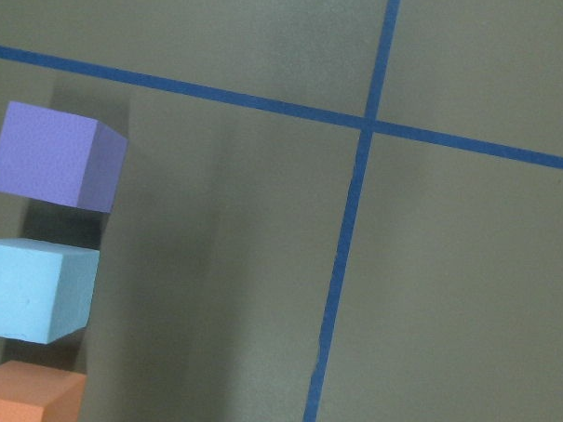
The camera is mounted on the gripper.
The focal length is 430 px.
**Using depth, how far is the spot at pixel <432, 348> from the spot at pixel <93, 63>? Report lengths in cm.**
35.5 cm.

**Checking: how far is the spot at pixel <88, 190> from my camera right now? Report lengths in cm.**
29.5 cm.

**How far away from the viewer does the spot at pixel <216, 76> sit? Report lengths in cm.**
34.8 cm.

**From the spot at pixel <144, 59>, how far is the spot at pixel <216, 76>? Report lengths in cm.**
5.9 cm.

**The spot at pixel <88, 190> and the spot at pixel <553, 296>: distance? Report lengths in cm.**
36.5 cm.

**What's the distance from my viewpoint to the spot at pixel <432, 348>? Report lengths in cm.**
34.1 cm.

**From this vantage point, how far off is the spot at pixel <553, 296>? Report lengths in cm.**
34.4 cm.

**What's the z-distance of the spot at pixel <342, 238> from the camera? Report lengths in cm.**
34.4 cm.

